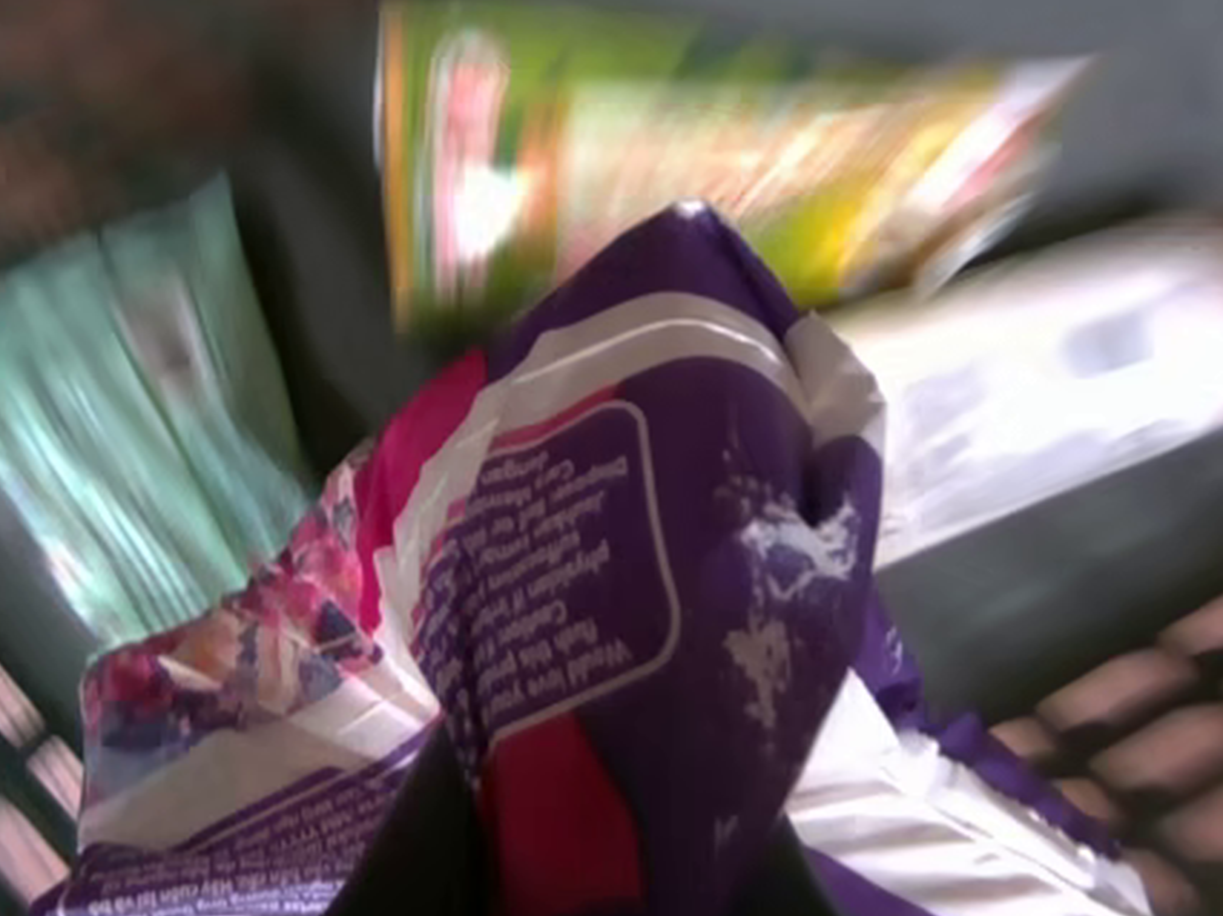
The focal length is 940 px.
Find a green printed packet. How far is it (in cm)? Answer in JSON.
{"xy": [701, 153], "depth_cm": 18.8}
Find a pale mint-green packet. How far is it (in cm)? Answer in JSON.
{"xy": [99, 391], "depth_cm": 21.8}
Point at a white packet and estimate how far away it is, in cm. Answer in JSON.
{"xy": [1075, 351], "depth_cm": 20.2}
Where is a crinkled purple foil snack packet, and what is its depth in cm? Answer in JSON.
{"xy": [615, 595], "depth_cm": 7.4}
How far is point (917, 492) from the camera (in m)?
0.212
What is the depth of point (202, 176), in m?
0.225
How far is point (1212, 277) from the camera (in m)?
0.204
